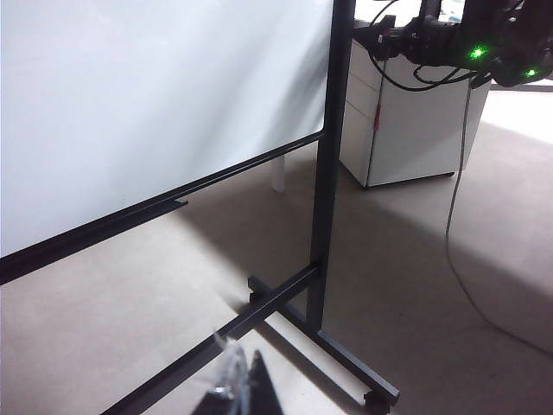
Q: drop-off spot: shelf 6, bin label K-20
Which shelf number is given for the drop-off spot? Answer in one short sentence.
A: The drop-off spot is on shelf 6.
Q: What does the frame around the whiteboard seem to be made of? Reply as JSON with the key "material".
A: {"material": "metal"}
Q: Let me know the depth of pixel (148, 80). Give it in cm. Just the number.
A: 44.3
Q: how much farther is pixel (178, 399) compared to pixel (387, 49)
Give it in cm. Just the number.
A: 45.7
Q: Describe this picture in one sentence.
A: A whiteboard on a black stand is on a grey floor, with a white cabinet behind it and dark equipment with cables and green lights at the upper right.
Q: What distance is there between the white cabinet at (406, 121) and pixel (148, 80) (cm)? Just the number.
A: 133.1
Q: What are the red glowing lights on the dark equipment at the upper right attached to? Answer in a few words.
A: The lights are green, on dark equipment with cables.
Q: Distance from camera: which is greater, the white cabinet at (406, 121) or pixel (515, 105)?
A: pixel (515, 105)
